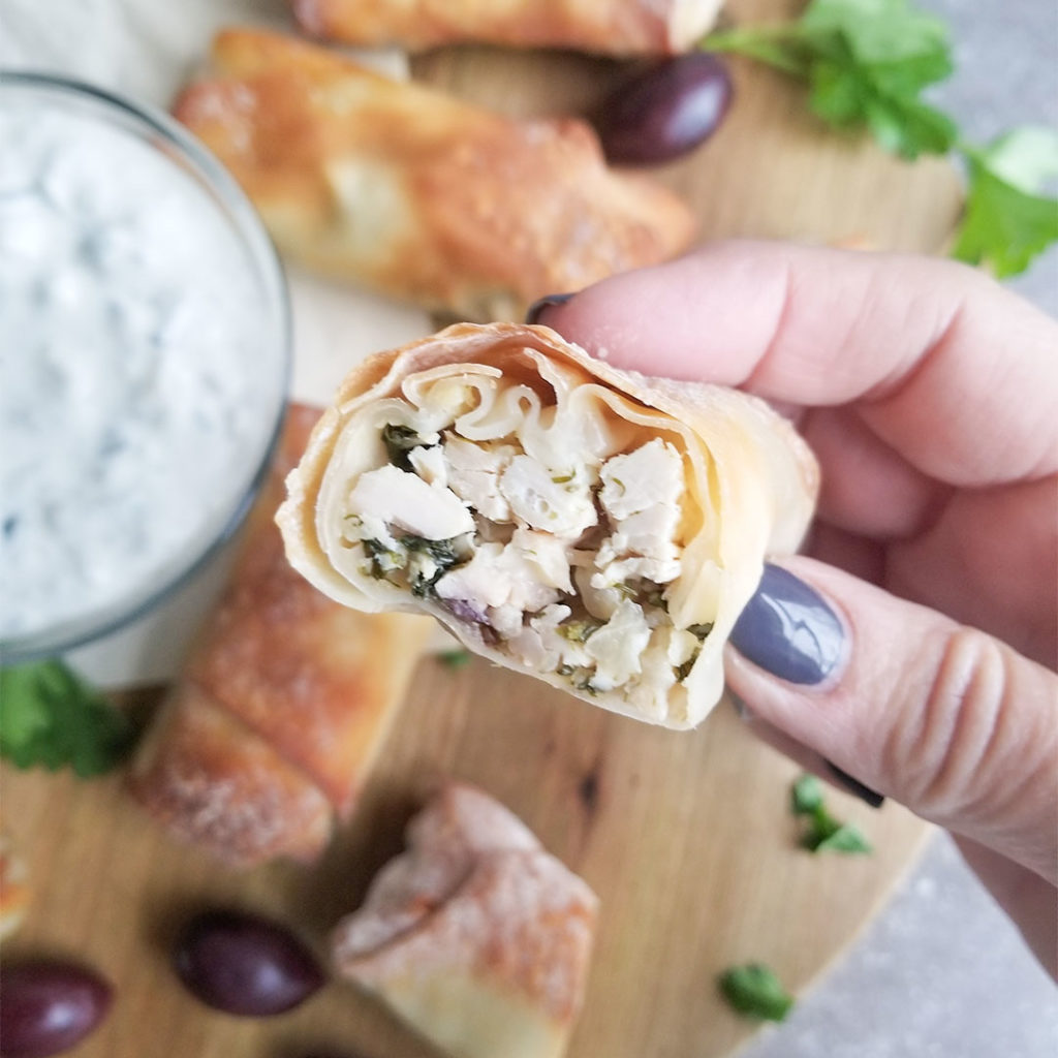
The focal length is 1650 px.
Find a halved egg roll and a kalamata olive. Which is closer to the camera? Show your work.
Halved egg roll: pixel (553, 510), depth ≈ 16.3 cm
Kalamata olive: pixel (246, 964), depth ≈ 23.5 cm
Comparison: 16.3 < 23.5
Closer to the camera: halved egg roll
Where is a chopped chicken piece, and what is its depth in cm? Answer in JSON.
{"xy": [410, 503], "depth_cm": 16.4}
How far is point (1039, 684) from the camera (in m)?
0.184
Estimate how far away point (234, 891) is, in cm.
24.5
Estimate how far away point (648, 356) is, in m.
0.213
